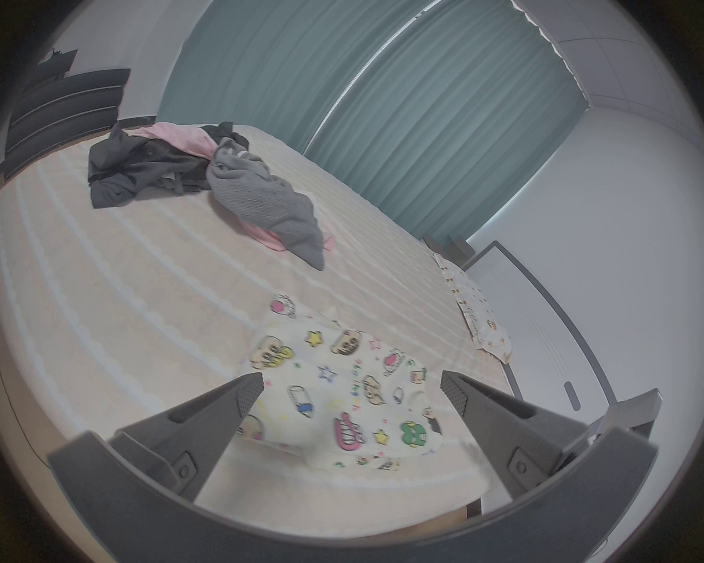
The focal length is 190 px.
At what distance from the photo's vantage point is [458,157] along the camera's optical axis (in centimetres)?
123.3

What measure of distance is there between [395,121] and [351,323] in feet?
4.93

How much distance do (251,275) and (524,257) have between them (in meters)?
1.62

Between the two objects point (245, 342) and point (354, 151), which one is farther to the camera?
point (354, 151)

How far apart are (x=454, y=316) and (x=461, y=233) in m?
1.25

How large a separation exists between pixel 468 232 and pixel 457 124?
0.99 meters

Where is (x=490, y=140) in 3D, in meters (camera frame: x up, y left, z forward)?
(1.143, -1.129, 1.086)

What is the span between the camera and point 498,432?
0.150 feet

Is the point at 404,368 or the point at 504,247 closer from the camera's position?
the point at 404,368

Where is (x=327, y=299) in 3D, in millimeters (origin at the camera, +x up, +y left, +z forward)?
(-35, 46, 371)

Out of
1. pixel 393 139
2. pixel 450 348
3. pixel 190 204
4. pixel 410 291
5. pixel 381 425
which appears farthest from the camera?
pixel 393 139

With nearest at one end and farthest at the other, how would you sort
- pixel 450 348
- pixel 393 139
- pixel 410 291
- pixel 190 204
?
pixel 190 204 < pixel 450 348 < pixel 410 291 < pixel 393 139

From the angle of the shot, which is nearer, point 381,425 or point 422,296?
point 381,425

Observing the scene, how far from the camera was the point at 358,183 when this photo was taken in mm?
1435

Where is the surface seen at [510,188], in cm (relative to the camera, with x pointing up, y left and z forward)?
(84.7, -144.8, 130.0)

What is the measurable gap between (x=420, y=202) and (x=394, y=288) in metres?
1.25

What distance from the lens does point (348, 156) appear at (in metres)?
1.31

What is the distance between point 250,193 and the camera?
0.964 feet

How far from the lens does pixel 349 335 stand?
272 mm

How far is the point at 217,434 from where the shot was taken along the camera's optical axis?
0.160ft

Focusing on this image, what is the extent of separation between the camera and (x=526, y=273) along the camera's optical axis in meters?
1.00

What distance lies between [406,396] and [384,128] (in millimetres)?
1598

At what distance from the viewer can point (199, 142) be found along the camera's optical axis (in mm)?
258
